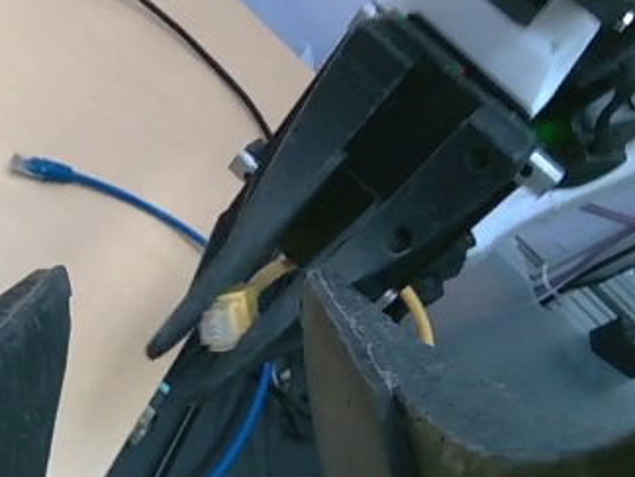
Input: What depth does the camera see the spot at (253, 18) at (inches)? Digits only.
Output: 30.9
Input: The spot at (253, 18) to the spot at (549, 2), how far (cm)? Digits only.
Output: 60.8
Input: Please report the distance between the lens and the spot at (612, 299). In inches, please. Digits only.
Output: 36.7
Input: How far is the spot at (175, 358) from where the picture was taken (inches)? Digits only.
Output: 20.4
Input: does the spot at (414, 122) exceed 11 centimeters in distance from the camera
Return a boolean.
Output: True
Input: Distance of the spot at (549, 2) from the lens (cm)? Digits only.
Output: 21.3
